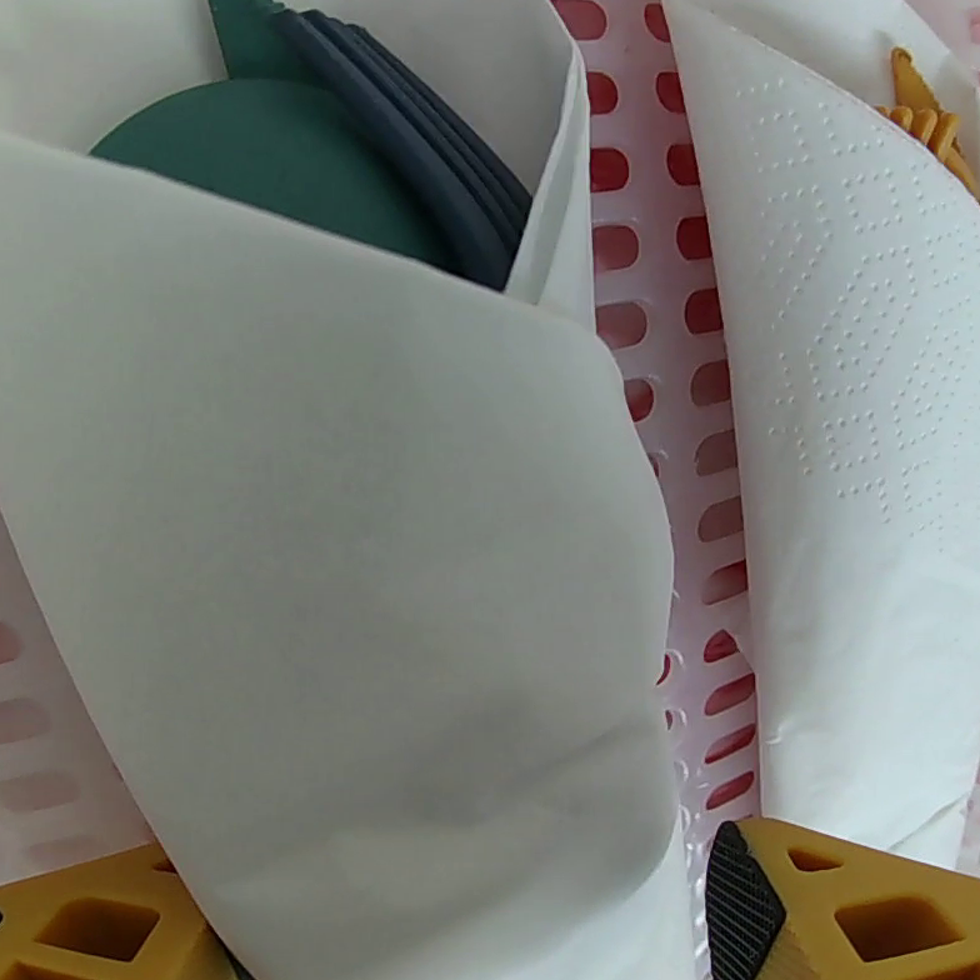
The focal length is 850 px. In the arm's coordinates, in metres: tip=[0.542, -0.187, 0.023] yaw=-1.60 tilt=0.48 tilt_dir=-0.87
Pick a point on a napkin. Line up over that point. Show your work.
Napkin: at (878, 311)
Where the gripper would land: (448, 834)
Offset right in the image ~ 0.047 m
Offset up in the image ~ 0.061 m
Image right, in the arm's axes = (cos(yaw), sin(yaw)) = (cos(-1.60), sin(-1.60)) = (-0.029, -1.000)
Image up, in the arm's axes = (-sin(yaw), cos(yaw)) = (1.000, -0.029)
Move = offset right * image right + offset up * image up = 0.047 * (-0.029, -1.000) + 0.061 * (1.000, -0.029) = (0.060, -0.049) m
New position = tip + move = (0.542, -0.187) + (0.060, -0.049) = (0.602, -0.236) m
Distance to move = sqrt(0.060**2 + (-0.049)**2) = 0.077 m
Lined up already (within 0.02 m)? 0.077 >= 0.02, so no
